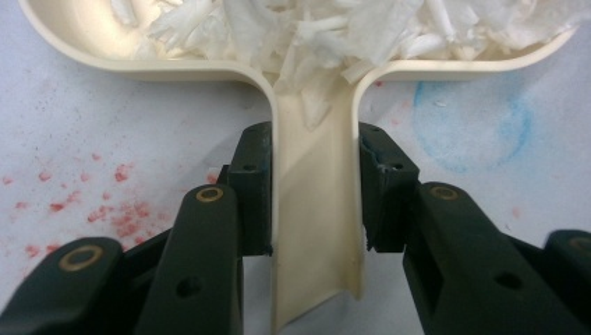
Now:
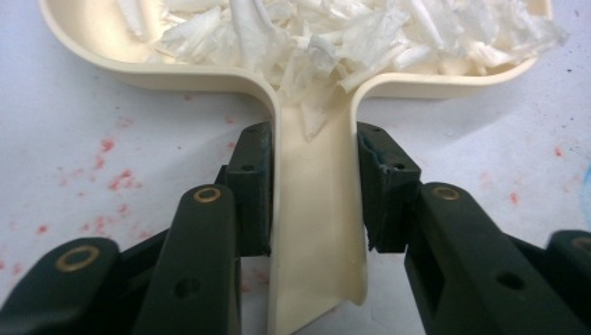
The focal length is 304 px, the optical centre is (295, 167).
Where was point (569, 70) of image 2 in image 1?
out of view
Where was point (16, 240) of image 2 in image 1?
out of view
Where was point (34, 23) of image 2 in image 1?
out of view
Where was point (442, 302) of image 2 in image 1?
on the gripper
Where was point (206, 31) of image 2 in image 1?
moved
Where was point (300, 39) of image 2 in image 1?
moved
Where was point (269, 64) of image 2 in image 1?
moved
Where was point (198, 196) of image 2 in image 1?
on the gripper
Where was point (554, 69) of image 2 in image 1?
out of view
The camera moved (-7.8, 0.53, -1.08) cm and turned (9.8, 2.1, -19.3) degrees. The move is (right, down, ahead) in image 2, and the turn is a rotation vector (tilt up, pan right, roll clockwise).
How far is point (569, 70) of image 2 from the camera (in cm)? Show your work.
In image 1: out of view, so can't triangulate
Depth by eye ≈ 13.5 cm
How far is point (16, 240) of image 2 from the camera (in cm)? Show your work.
In image 1: out of view, so can't triangulate
Depth by eye ≈ 10.2 cm
